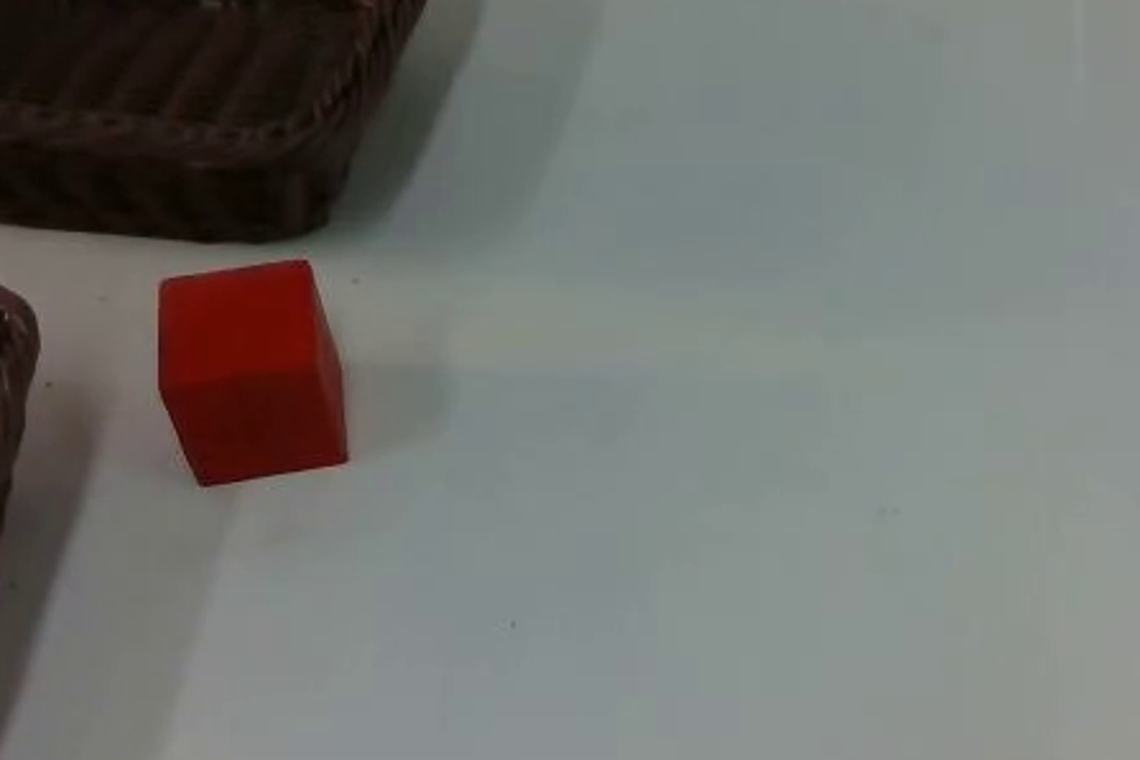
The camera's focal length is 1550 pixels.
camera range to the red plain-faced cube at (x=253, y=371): 469 mm
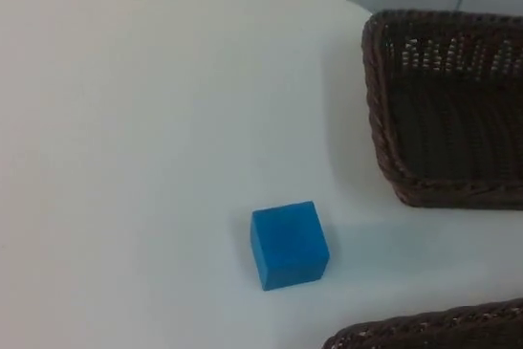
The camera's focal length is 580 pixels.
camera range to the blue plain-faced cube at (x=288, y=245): 438 mm
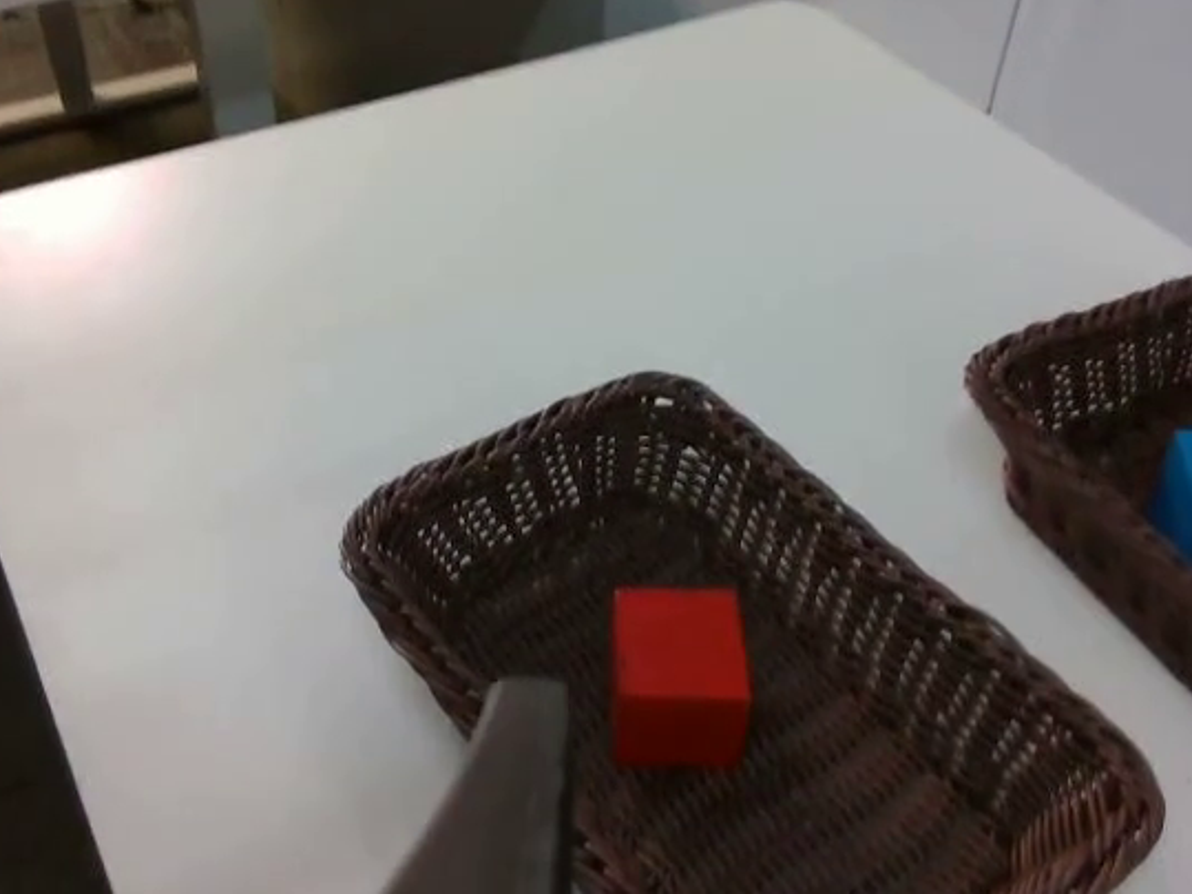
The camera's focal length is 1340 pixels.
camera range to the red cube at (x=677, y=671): 506 mm
